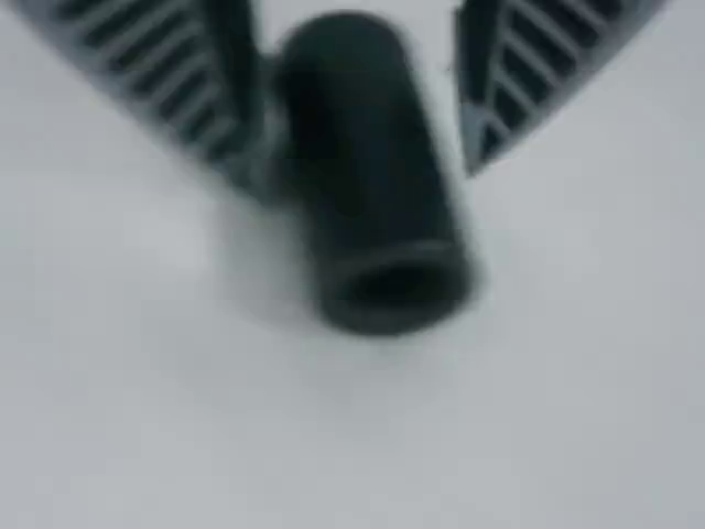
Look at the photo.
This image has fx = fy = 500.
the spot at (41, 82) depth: 13.7cm
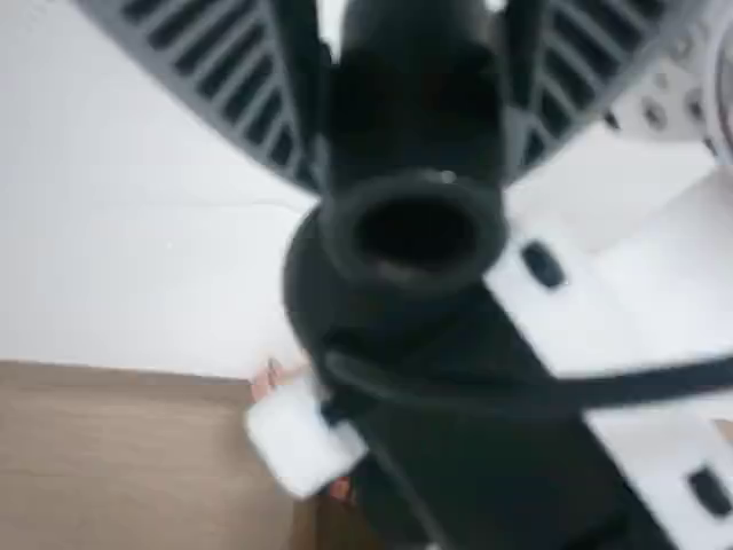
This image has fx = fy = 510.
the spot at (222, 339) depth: 33.2cm
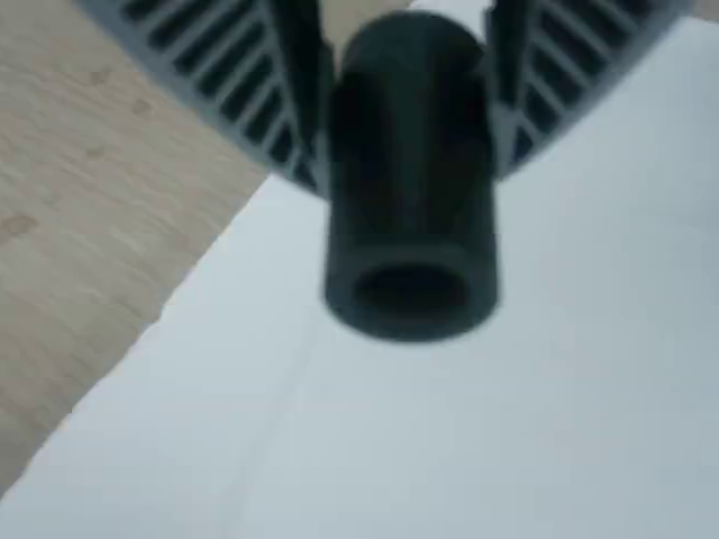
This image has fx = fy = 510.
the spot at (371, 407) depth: 25.3cm
